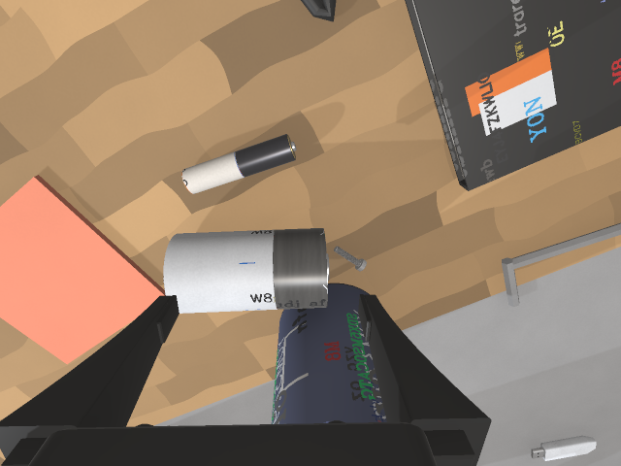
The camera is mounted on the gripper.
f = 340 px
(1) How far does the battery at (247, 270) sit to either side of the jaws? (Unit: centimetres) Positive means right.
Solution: -0.8
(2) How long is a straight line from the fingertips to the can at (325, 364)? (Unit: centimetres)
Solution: 2.9
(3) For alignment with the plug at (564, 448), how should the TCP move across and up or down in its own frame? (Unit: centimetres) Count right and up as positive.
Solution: [17.9, -14.5]
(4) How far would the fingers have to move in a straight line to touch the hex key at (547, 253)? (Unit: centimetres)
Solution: 13.0
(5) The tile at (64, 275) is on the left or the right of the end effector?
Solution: left
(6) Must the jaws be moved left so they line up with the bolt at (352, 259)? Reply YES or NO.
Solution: NO
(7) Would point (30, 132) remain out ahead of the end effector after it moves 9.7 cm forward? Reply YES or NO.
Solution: NO
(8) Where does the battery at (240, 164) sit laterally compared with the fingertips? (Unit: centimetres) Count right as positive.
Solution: -1.1
